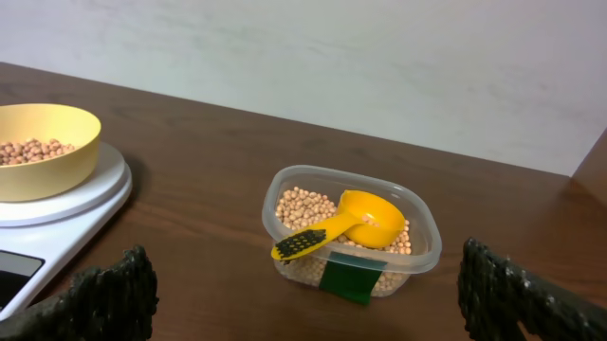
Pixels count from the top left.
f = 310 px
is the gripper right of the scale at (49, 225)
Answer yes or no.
yes
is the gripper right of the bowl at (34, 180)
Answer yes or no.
yes
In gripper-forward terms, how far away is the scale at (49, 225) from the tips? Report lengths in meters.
0.147 meters
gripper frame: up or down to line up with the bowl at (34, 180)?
down
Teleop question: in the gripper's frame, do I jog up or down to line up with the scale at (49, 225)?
down
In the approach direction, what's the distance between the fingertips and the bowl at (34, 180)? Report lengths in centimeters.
14.7 centimeters
